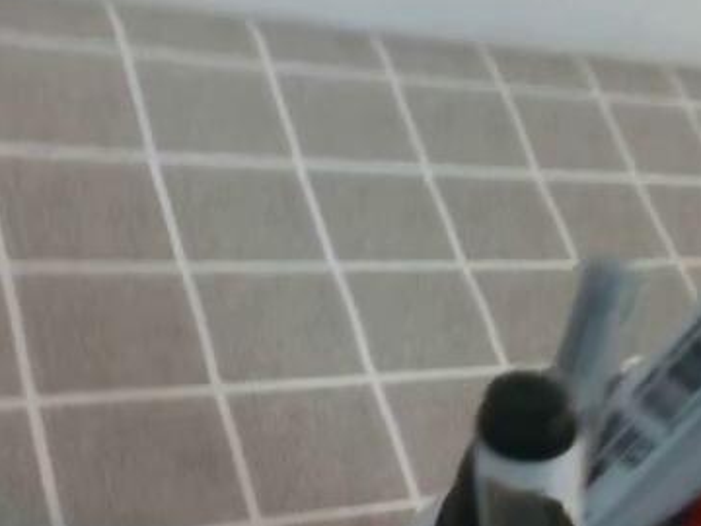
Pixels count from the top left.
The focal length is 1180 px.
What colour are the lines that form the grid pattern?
White
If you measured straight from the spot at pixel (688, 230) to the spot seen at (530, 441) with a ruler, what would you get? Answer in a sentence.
The straight-line distance between the spot at pixel (688, 230) and the spot seen at (530, 441) is 28.9 cm.
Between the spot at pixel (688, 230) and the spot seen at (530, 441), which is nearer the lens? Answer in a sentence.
Between the spot seen at (530, 441) and the spot at pixel (688, 230), the one closer to the camera is the spot seen at (530, 441).
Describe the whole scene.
A greyish-brown surface with a pale checked pattern fills most of the view, with a plain light area along the top. In the lower right corner there are several blurred objects close to the camera, including a rounded dark end on a pale cylinder and some grey, slanted shapes.
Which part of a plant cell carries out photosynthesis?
The chloroplast
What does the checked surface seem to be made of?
It seems to be made of woven fabric.
